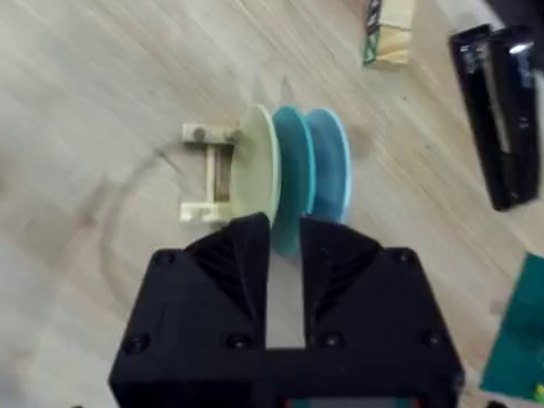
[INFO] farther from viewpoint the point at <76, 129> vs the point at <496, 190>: the point at <496, 190>
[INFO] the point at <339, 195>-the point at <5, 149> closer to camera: the point at <339, 195>
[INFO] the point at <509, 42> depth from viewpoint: 33.9 centimeters
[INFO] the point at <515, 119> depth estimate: 36.5 centimeters
